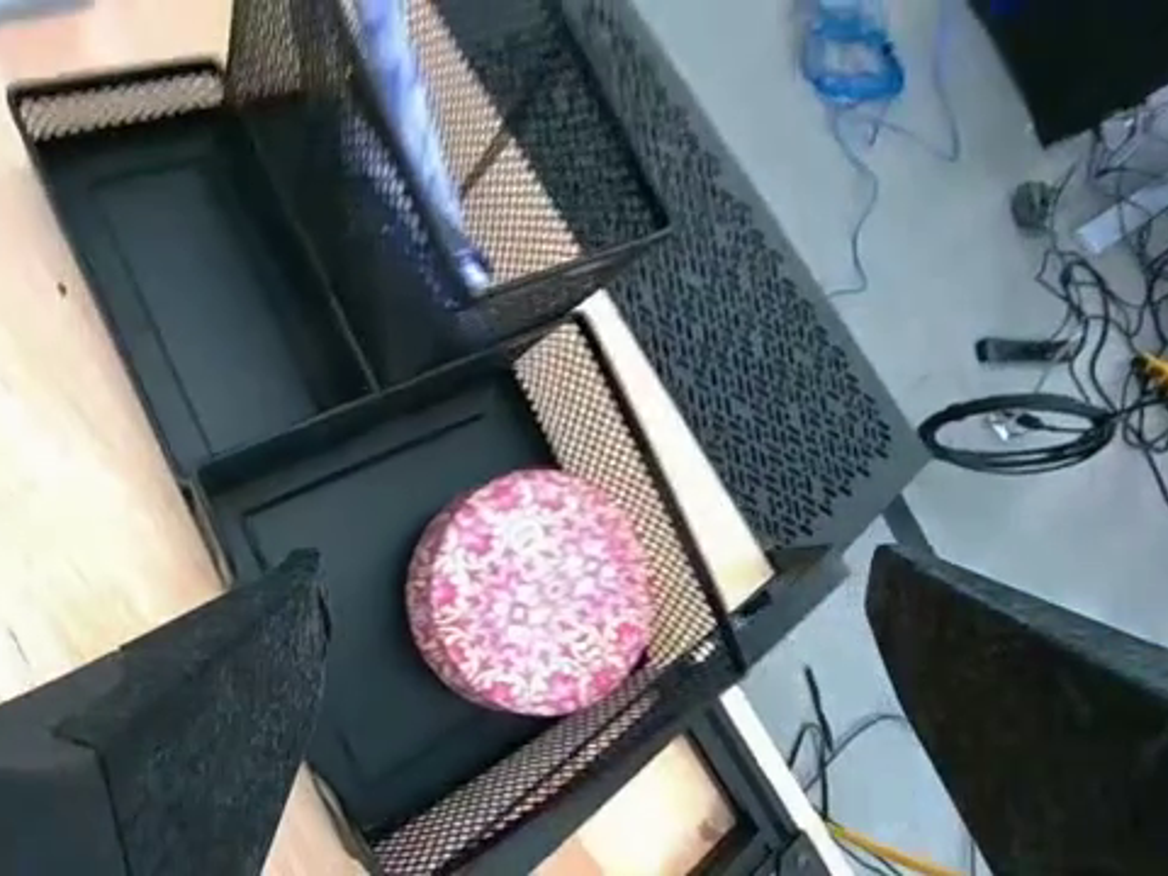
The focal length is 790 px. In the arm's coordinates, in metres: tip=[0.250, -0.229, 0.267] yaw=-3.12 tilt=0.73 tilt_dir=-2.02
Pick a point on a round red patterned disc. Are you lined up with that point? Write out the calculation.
Round red patterned disc: at (526, 594)
Spot straight below the gripper: (437, 614)
Offset right in the picture ≈ 0.022 m
Offset up in the picture ≈ 0.006 m
Picture right, in the arm's axes = (cos(yaw), sin(yaw)) = (cos(-3.12), sin(-3.12)) = (-1.000, -0.022)
Picture up, in the arm's axes = (-sin(yaw), cos(yaw)) = (0.022, -1.000)
Move = offset right × picture right + offset up × picture up = 0.022 × (-1.000, -0.022) + 0.006 × (0.022, -1.000) = (-0.022, -0.006) m
Goal = tip + move = (0.250, -0.229) + (-0.022, -0.006) = (0.228, -0.235) m
Length of the move = √((-0.022)² + (-0.006)²) = 0.023 m
Lined up (within 0.02 m)? 0.023 ≥ 0.02, so no
